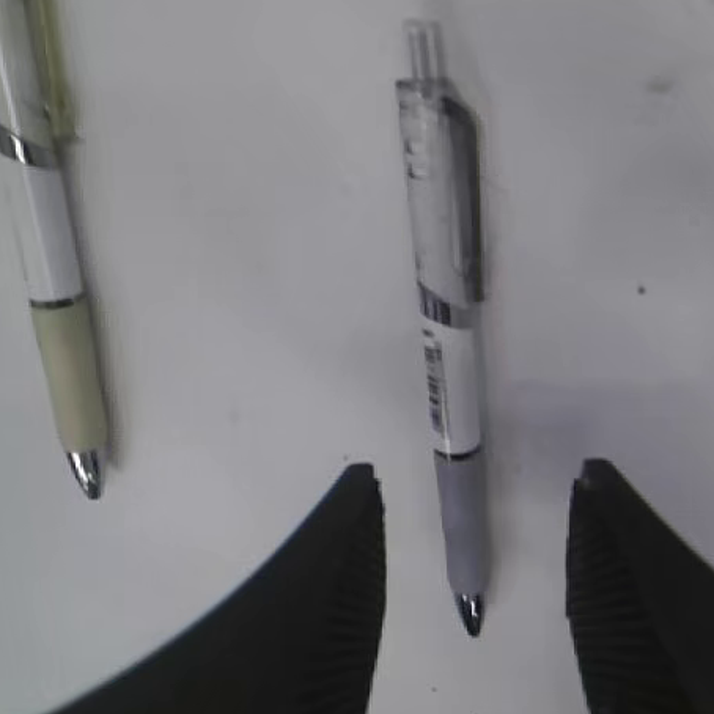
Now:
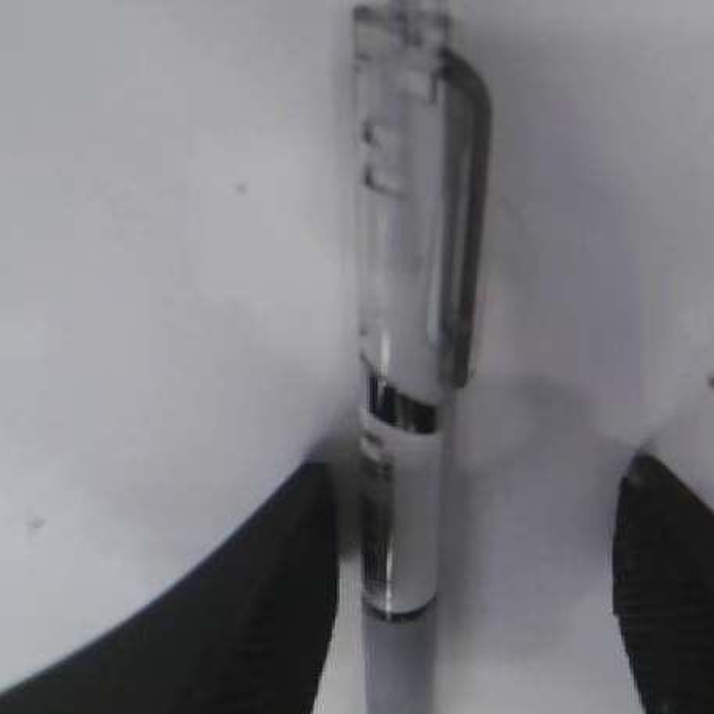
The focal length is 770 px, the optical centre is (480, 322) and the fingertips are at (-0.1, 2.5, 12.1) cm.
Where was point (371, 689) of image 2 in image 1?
[444, 518]
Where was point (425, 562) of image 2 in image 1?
[468, 419]
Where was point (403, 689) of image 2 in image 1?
[467, 514]
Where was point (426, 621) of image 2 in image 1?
[475, 465]
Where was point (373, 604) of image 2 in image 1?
[439, 450]
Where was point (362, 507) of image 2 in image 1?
[427, 384]
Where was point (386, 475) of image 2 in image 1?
[438, 357]
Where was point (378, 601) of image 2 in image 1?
[441, 447]
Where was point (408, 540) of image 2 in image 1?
[455, 401]
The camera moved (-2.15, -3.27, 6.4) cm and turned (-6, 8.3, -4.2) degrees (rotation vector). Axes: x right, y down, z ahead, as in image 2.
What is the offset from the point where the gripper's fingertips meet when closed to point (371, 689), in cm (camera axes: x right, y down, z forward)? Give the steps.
In image 1: (444, 518)
Lens distortion: small
Without the rotation = (444, 518) rotated by (6, -8.3, 4.2) degrees = (321, 430)
Shift in y = 430 − 689 = -259 px
Pixels from centre = 430 − 322 = 108 px
Depth = (focal length × move down − pixels from centre × move ahead) ÷ shift = (770 × (-3.27) − 108 × 6.4) ÷ (-259) = (-2517.9 − 691.2) ÷ (-259) = -3209.1 ÷ (-259) = 12.4 cm
Right of the camera = (x − centre x) × depth ÷ focal length = (371 − 480) × 12.4 ÷ 770 = -1.8 cm
Down from the camera = (y − centre y) × depth ÷ focal length = (689 − 322) × 12.4 ÷ 770 = 5.9 cm
Offset = (right, down, depth) − fingertips = (-1.8, 5.9, 12.4) − (-0.1, 2.5, 12.1) = (-1.7, 3.4, 0.3) cm
If I closed now, would that point be between the fingertips? no
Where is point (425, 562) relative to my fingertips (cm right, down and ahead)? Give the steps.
In image 1: (468, 419)
Lens distortion: small
Without the rotation = (468, 419) rotated by (6, -8.3, 4.2) degrees = (352, 333)
Shift in y = 333 − 562 = -229 px
Pixels from centre = 333 − 322 = 11 px
Depth = (focal length × move down − pixels from centre × move ahead) ÷ shift = (770 × (-3.27) − 11 × 6.4) ÷ (-229) = (-2517.9 − 70.4) ÷ (-229) = -2588.3 ÷ (-229) = 11.3 cm
Right of the camera = (x − centre x) × depth ÷ focal length = (425 − 480) × 11.3 ÷ 770 = -0.8 cm
Down from the camera = (y − centre y) × depth ÷ focal length = (562 − 322) × 11.3 ÷ 770 = 3.5 cm
Offset = (right, down, depth) − fingertips = (-0.8, 3.5, 11.3) − (-0.1, 2.5, 12.1) = (-0.7, 1.0, -0.8) cm
If I closed now, would that point be between the fingertips? yes
